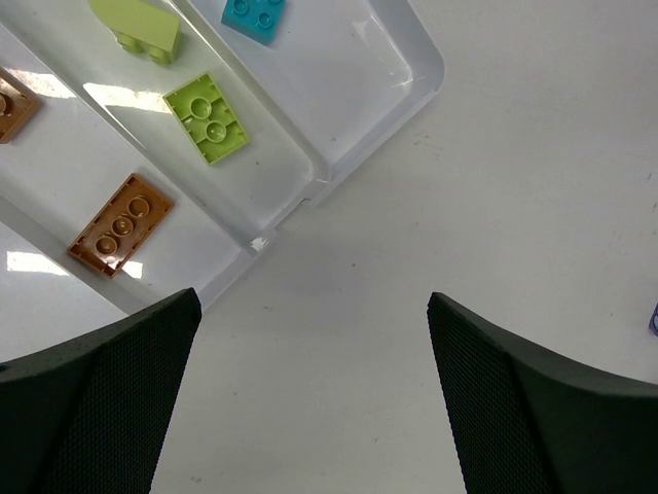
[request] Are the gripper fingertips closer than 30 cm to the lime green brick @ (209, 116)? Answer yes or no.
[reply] yes
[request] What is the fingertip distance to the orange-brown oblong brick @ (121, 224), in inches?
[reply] 6.7 in
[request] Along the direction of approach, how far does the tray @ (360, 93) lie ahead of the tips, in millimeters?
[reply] 195 mm
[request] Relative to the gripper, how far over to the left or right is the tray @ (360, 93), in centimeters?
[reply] right: 2.7 cm
